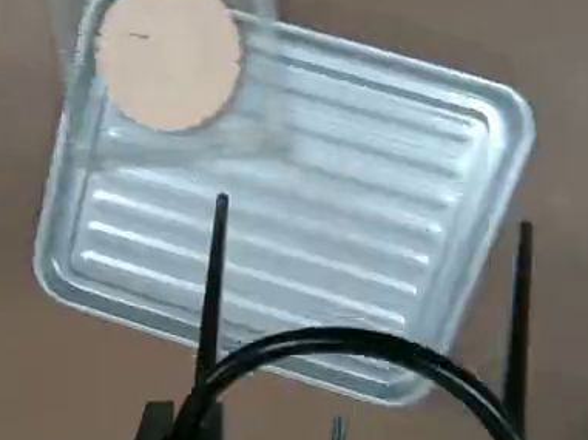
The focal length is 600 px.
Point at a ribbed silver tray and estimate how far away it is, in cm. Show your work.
Pixel: (364, 220)
Opposite edges: (57, 141), (491, 243)
Size in the image = sqrt((491 - 57)^2 + (243 - 141)^2) = 446 px
Real size ≈ 25.9 cm
Distance from the camera = focal length * real size / size in the image = 600 * 25.9 / 446 = 34.8 cm
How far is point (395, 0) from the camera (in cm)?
32.8
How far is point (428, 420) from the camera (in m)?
0.378
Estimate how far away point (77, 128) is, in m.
0.358
